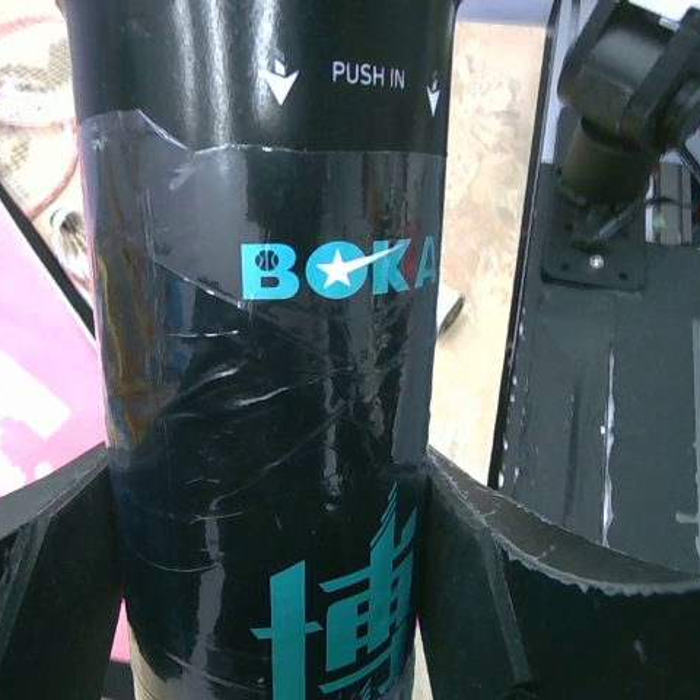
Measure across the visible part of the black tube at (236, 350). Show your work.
Real size: about 5.5 cm
Opposite edges: (101, 350), (433, 350)
Size in the image = 433 - 101 = 332 px
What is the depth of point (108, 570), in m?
0.115
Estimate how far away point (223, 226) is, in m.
0.076
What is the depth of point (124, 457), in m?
0.095
